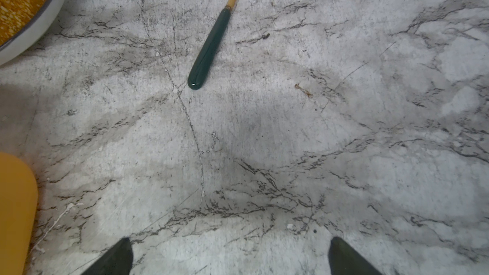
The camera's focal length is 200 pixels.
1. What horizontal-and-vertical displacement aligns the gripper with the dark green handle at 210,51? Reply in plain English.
2.1 cm to the left and 6.9 cm up to line up with the dark green handle at 210,51.
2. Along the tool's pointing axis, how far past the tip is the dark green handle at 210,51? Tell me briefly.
It's 14.2 cm.
